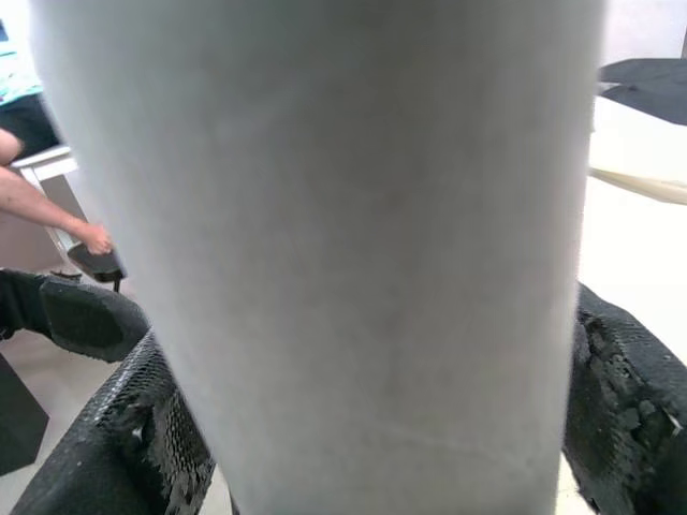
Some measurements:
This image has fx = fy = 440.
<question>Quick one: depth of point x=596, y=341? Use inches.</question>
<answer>2.6 in</answer>
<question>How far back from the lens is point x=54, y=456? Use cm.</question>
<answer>5.7 cm</answer>
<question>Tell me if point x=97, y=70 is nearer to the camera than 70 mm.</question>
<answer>Yes</answer>
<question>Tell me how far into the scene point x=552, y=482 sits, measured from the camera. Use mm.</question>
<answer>64 mm</answer>
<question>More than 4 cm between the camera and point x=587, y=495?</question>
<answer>Yes</answer>
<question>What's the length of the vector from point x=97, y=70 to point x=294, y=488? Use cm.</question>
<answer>5.8 cm</answer>
